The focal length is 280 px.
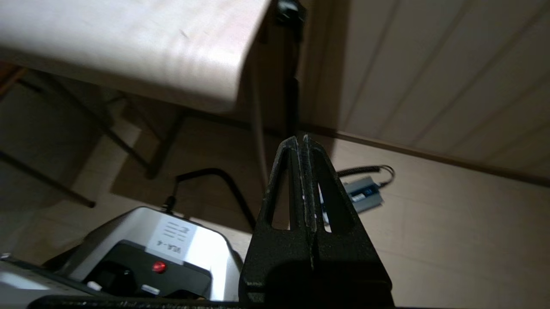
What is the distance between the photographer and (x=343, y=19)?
585 millimetres

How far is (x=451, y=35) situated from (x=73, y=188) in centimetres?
127.9

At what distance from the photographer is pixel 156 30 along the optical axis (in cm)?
27.7

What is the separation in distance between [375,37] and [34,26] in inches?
23.22

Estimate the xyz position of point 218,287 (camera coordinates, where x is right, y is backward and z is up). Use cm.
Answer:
(-13.5, -64.2, -31.4)

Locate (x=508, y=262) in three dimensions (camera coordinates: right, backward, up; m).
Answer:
(0.789, -0.922, -0.367)

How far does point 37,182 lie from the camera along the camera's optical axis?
104.6 cm

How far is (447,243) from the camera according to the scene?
956mm

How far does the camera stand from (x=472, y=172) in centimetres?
104.4

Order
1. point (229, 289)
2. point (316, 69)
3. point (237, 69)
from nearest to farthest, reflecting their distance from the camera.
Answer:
point (237, 69)
point (229, 289)
point (316, 69)

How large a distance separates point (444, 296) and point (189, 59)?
1055 mm

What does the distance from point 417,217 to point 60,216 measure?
129.7cm

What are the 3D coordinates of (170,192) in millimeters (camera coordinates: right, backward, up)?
(-396, -1035, -144)

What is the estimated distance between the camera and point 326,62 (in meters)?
0.72

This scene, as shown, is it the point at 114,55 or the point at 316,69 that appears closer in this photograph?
the point at 114,55

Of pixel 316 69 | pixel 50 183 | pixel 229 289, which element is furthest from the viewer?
pixel 50 183

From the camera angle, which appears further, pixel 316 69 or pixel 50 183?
pixel 50 183

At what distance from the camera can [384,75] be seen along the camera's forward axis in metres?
0.72

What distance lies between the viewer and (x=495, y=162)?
0.98m

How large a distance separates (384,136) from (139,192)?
0.93 metres

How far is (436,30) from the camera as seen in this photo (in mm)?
560

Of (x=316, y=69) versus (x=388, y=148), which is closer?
(x=316, y=69)

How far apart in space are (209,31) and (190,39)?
0.067ft
